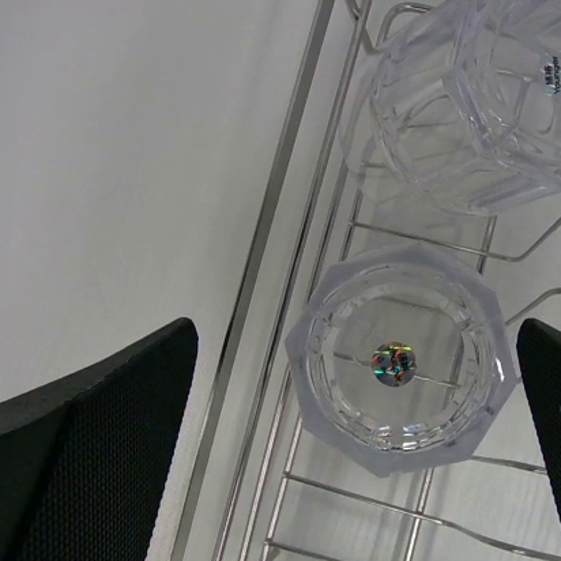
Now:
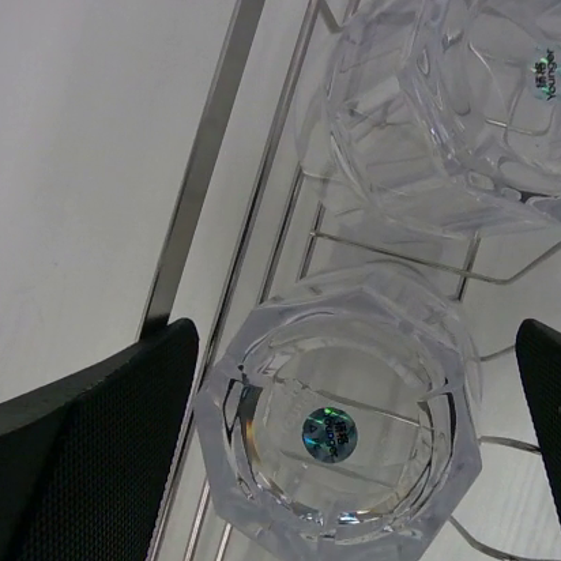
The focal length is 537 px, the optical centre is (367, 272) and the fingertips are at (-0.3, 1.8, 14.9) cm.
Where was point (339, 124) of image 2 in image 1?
[387, 124]
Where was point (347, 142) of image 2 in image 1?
[394, 137]
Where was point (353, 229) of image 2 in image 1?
[387, 216]
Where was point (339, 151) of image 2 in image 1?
[385, 147]
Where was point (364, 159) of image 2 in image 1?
[408, 149]
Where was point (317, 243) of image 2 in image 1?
[355, 231]
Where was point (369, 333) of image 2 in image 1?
[422, 280]
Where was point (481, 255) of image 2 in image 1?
[497, 235]
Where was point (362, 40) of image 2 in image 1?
[402, 58]
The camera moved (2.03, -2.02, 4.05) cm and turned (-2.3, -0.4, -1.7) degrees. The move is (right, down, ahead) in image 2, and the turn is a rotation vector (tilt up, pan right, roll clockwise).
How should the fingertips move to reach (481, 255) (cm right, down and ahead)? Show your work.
Match in image 1: (497, 235)
Lens distortion: small
With the camera's turn undone = (497, 235) rotated by (2.3, 0.4, 1.7) degrees = (503, 217)
Disparity in y = 217 - 255 = -38 px
Pixels from centre = 217 - 272 = -55 px
Depth = (focal length · move down - pixels from centre · move ahead) / disparity = (537 · (-2.02) - (-55) · 4.05) / (-38) = (-1084.74 - (-222.75)) / (-38) = -861.99 / (-38) = 22.7 cm
Right of the camera = (x - centre x) · depth / focal length = (481 - 367) · 22.7 / 537 = 4.8 cm
Down from the camera = (y - centre y) · depth / focal length = (255 - 272) · 22.7 / 537 = -0.7 cm
Offset = (right, down, depth) - fingertips = (4.8, -0.7, 22.7) - (-0.3, 1.8, 14.9) = (5.1, -2.5, 7.8) cm
Between the fingers? no
